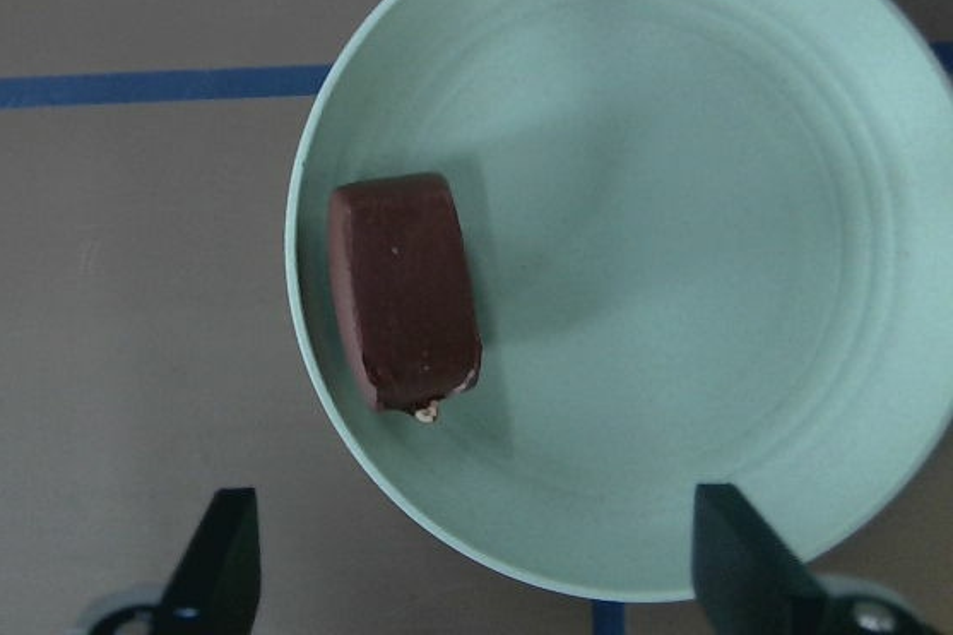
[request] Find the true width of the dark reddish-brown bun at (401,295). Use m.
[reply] Roughly 0.037 m.
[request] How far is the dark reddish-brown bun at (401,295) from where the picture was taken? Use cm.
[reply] Around 21.1 cm.
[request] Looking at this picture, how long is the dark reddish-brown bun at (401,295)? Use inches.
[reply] That's around 2.6 in.
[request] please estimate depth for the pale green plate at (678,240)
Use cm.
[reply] It's about 24.7 cm away.
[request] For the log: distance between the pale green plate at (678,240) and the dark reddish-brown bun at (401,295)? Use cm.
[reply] 9.5 cm
